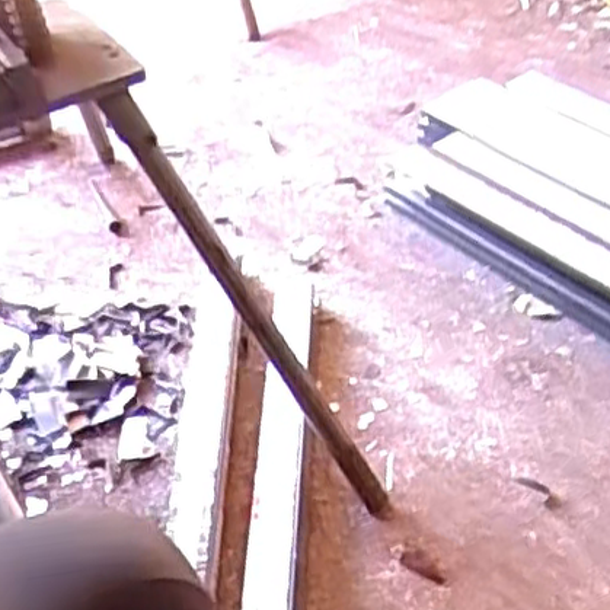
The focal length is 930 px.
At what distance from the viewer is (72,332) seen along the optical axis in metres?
1.065

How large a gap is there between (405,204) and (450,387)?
32.1 centimetres

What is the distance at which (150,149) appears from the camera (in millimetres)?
843

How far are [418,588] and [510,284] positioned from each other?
1.378ft

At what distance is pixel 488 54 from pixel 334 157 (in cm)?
37.3

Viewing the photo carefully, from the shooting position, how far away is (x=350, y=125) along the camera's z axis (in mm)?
1408

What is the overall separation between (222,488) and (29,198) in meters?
0.554

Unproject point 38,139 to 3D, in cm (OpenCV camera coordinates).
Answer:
(-38.6, -24.1, 136.9)

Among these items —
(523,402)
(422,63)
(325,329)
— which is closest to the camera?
(523,402)

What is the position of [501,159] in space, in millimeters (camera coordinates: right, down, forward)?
(251, -186, 1181)

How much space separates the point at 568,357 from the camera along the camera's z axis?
1008 millimetres

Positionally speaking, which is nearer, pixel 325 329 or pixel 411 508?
pixel 411 508

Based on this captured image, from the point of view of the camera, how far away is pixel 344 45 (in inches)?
60.25

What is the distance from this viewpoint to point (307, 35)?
1.567 metres

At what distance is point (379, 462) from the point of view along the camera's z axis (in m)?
0.930

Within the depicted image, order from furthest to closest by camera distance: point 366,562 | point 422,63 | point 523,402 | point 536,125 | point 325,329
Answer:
1. point 422,63
2. point 536,125
3. point 325,329
4. point 523,402
5. point 366,562

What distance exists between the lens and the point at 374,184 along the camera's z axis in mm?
1286

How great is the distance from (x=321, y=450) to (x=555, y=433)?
0.785 feet

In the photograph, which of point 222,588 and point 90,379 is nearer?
point 222,588

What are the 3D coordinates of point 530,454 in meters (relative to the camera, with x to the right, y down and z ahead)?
(0.225, 0.150, 0.919)

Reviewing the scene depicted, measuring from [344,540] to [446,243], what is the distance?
1.448 feet

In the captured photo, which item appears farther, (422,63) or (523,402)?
(422,63)

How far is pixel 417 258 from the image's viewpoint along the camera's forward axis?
116.6 centimetres
